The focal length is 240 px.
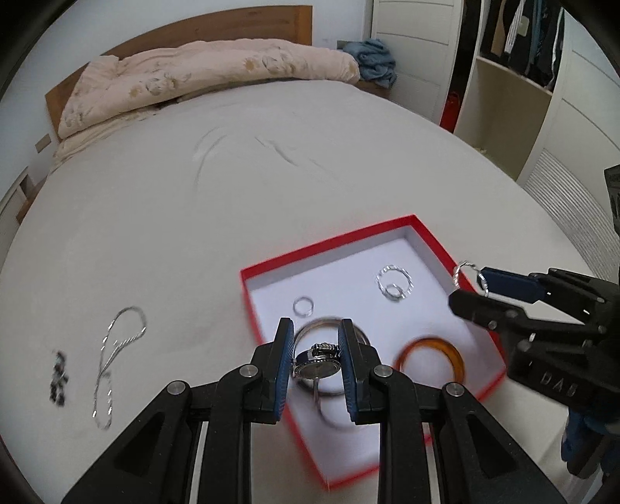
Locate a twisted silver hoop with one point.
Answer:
[459, 273]

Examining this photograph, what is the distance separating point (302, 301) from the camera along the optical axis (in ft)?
0.767

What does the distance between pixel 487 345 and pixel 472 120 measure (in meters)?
1.523

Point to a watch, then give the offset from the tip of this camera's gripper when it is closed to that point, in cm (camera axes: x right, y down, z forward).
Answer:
(318,365), offset (0.2, 1.4, -2.3)

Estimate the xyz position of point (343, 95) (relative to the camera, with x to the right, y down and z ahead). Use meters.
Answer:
(0.110, -0.641, 0.745)

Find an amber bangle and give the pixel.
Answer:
(455, 351)

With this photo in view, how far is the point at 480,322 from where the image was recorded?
0.365 feet

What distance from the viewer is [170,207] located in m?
0.324

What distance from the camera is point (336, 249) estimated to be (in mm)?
246

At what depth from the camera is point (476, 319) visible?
0.115m

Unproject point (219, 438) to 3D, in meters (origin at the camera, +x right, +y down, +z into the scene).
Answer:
(-0.024, 0.044, 0.045)

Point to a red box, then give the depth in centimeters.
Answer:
(329, 246), 24.1 centimeters

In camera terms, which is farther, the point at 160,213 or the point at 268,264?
the point at 160,213

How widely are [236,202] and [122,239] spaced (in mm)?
199

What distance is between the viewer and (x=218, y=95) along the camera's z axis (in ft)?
2.609

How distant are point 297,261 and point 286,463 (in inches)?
7.47

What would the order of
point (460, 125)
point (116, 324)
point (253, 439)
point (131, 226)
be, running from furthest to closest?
1. point (460, 125)
2. point (131, 226)
3. point (116, 324)
4. point (253, 439)

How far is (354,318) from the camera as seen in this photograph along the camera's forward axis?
0.223 m

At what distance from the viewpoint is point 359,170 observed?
387mm

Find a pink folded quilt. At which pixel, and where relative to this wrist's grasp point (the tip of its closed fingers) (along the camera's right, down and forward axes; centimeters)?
(209,74), offset (-46.4, -87.5, 60.1)

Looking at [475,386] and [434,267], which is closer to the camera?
[475,386]

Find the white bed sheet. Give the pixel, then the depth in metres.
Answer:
(233, 194), 0.340 metres
